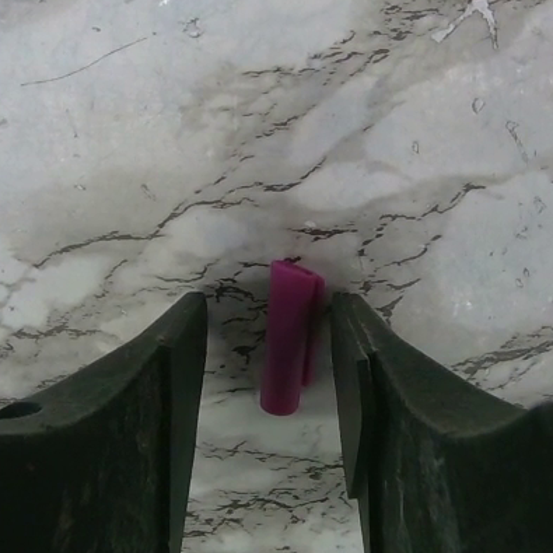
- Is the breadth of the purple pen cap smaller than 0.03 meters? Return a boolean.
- True
